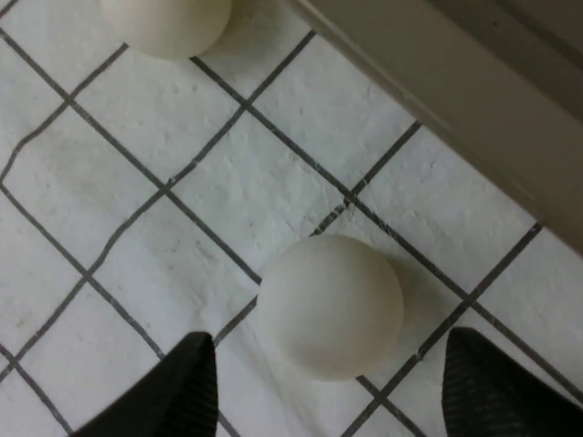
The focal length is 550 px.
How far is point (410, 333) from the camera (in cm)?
17.0
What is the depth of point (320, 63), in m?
0.188
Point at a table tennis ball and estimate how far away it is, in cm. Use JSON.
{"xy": [331, 299], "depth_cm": 15.0}
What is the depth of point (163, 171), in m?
0.194
